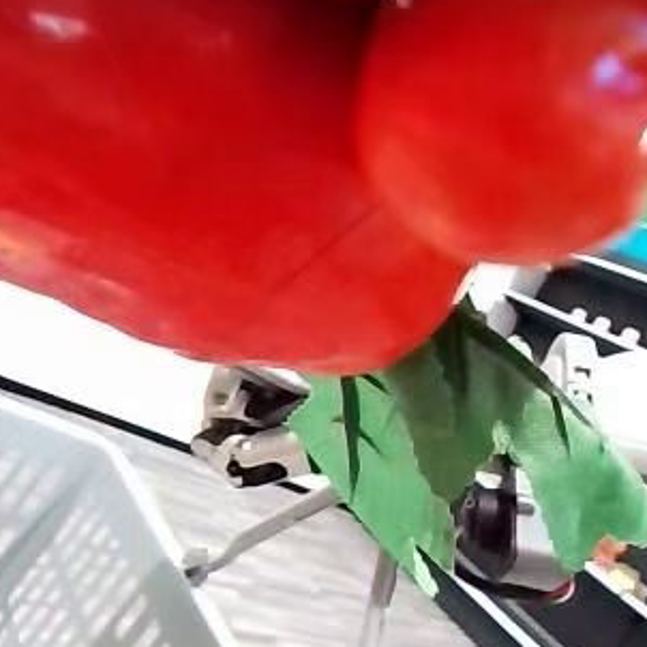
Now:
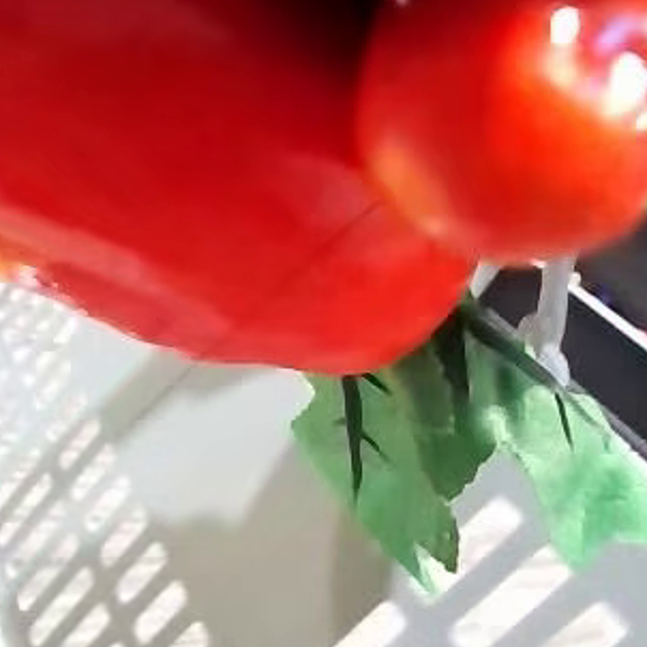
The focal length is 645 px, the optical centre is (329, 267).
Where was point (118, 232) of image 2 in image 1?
on the gripper
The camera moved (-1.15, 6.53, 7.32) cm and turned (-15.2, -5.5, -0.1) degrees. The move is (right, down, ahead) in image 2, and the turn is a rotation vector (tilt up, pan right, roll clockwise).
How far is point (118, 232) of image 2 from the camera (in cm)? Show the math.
Match in image 1: it moves with the camera, so can't triangulate
Estimated depth: about 6.5 cm
